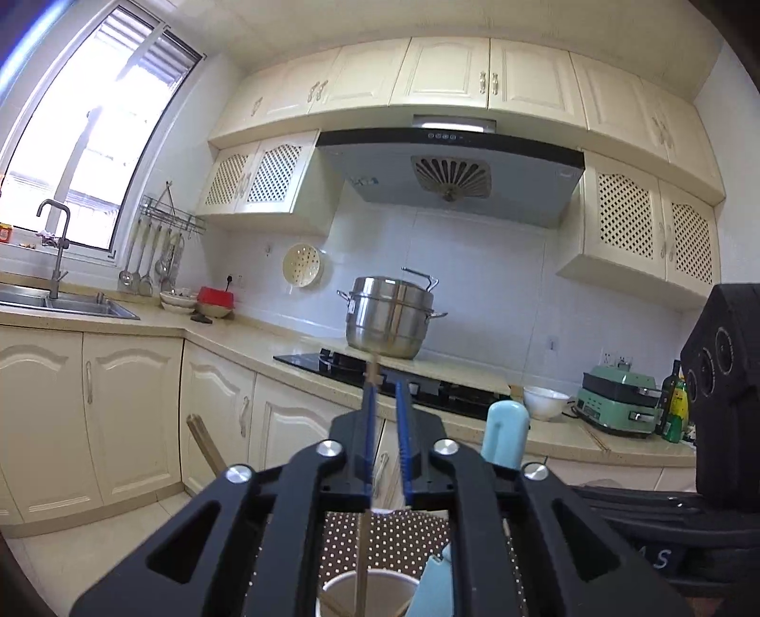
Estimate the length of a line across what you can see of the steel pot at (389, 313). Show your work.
True span ≈ 28.6 cm
Edge pixels: (346, 326), (432, 307)
Apparent span = √((432 - 346)² + (326 - 307)²) = 88 px
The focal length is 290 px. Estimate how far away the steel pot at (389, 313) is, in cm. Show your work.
Depth = focal length × true span / apparent span = 290 × 28.6 / 88 = 94.2 cm
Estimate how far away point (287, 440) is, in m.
0.738
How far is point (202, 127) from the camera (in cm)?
114.3
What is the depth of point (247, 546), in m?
0.049
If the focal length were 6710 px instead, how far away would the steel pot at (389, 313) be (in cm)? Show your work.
Depth = focal length × true span / apparent span = 6710 × 28.6 / 88 = 2180.8 cm
